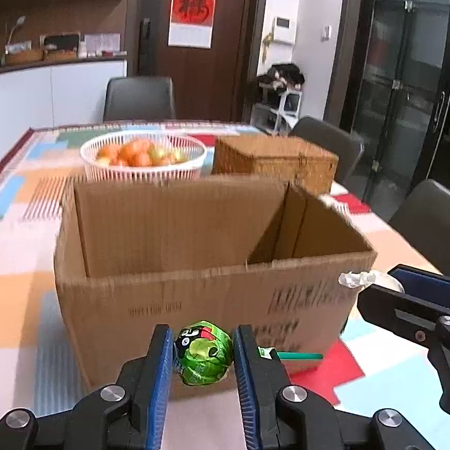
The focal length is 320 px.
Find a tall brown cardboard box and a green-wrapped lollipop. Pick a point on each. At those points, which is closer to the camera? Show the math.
Tall brown cardboard box: at (227, 251), depth ≈ 36.2 cm
Green-wrapped lollipop: at (201, 346), depth ≈ 11.9 cm
Compare the depths: 11.9 < 36.2
Closer: green-wrapped lollipop
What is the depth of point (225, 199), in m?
0.323
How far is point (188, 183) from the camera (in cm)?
30.3
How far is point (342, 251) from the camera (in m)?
0.265
